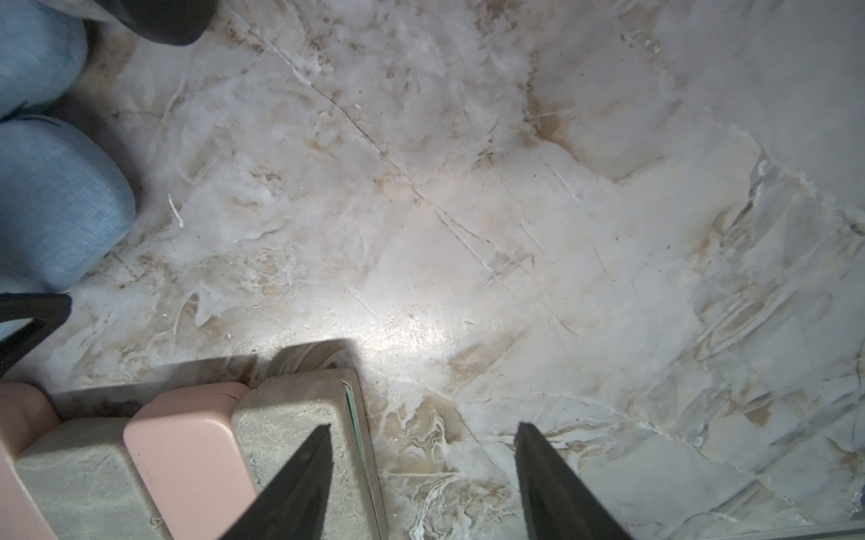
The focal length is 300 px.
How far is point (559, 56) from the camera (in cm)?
15.9
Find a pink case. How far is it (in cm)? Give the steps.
Position in the image: (178, 435)
Opposite edges: (136, 467), (243, 459)
Apparent span = sqrt((243 - 136)^2 + (467 - 459)^2) = 107 px
True span: about 6.5 cm
Depth = focal length * true span / apparent span = 300 * 6.5 / 107 = 18.2 cm
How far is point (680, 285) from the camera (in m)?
0.20
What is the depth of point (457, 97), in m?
0.16
